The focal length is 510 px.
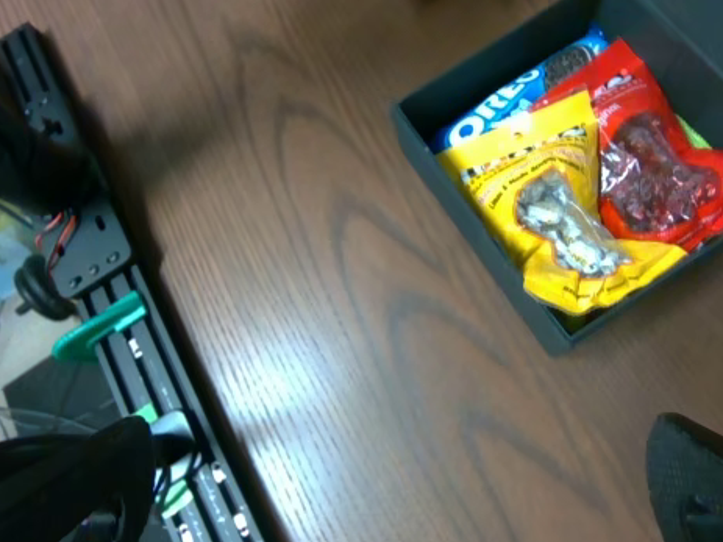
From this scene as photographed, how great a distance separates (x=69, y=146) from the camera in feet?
1.484

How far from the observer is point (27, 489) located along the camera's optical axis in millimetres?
71

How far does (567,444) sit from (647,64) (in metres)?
0.278

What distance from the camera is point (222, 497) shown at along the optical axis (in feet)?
1.201

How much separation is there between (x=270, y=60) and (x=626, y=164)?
1.071ft

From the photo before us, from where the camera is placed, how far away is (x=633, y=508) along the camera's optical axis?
32.3 cm

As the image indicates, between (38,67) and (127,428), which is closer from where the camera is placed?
(127,428)

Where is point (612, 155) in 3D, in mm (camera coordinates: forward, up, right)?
(331, 78, 170)

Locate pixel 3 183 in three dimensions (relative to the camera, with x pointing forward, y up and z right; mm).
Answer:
(375, 62, -254)

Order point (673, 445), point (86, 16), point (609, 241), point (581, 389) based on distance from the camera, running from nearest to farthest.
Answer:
point (673, 445)
point (609, 241)
point (581, 389)
point (86, 16)

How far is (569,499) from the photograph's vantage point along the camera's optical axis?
1.092 feet

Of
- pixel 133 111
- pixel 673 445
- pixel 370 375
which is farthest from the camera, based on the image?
pixel 133 111

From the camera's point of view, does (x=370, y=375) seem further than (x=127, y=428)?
Yes

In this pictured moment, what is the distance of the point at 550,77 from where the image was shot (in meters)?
0.363

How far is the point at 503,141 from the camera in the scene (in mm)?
350

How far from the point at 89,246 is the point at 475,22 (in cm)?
38.2

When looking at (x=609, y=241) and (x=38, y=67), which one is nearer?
(x=609, y=241)

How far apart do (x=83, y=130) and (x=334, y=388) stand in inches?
13.89

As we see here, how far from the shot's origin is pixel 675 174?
309mm

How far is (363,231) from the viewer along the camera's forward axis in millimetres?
414

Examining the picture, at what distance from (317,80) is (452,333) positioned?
10.14 inches

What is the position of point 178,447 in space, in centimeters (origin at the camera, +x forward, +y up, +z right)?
(37.6, -12.8, -13.2)

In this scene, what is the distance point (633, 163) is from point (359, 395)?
0.252 metres
